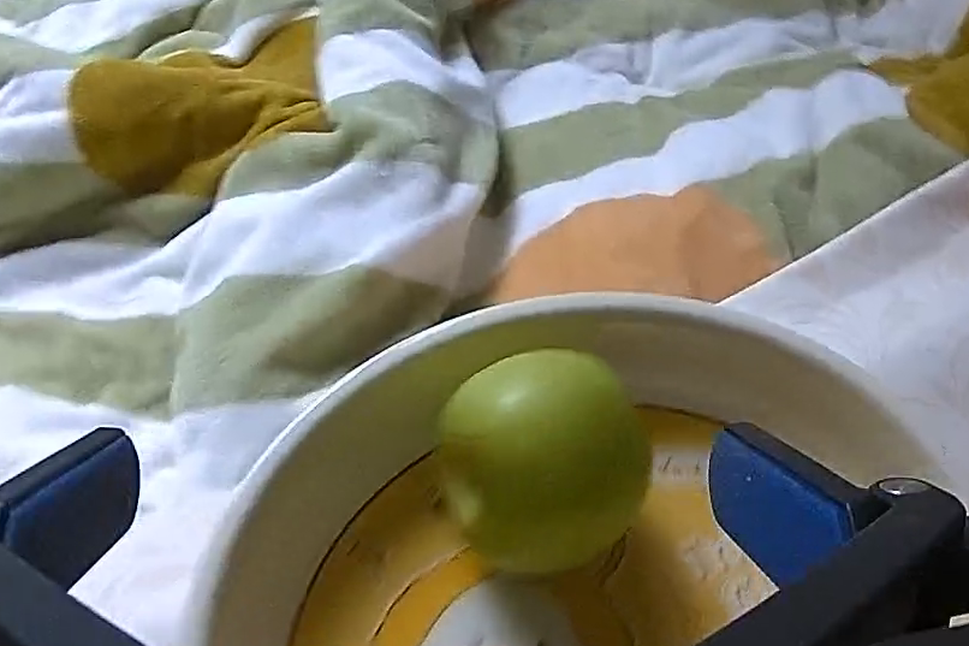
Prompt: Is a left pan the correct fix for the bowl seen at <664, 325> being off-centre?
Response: no

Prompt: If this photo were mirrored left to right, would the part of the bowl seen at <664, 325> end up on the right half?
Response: no

